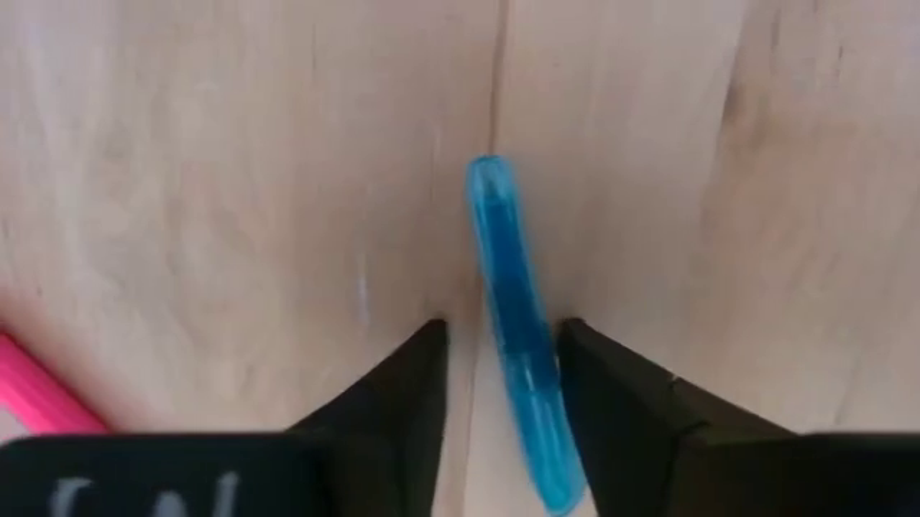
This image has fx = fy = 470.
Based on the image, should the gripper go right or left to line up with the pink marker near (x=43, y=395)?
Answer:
left
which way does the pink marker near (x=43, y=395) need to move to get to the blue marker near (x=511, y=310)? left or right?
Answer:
right
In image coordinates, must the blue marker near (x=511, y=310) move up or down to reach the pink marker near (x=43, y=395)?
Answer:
down
